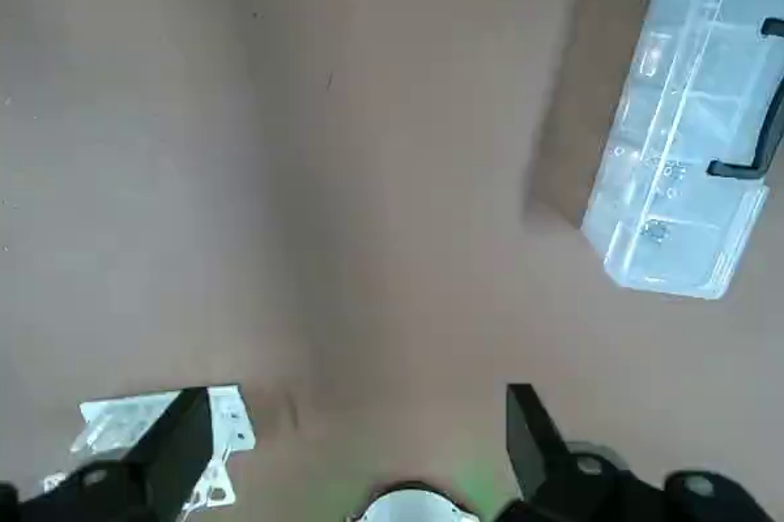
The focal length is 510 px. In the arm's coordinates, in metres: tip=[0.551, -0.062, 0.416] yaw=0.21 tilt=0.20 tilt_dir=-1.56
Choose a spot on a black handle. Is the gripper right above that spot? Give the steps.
Black handle: at (783, 110)
Spot straight below the gripper: (399, 145)
Error right in the image ≈ 0.320 m
Error up in the image ≈ 0.050 m
Image right, in the arm's axes = (cos(yaw), sin(yaw)) = (cos(0.21), sin(0.21)) = (0.978, 0.208)
Image up, in the arm's axes = (-sin(yaw), cos(yaw)) = (-0.208, 0.978)
Move = error right * image right + error up * image up = 0.320 * (0.978, 0.208) + 0.050 * (-0.208, 0.978) = (0.303, 0.115) m
Target = tip + move = (0.551, -0.062) + (0.303, 0.115) = (0.854, 0.053) m
Length of the move = sqrt(0.303^2 + 0.115^2) = 0.324 m
Lined up (within 0.02 m)? 0.324 >= 0.02, so no
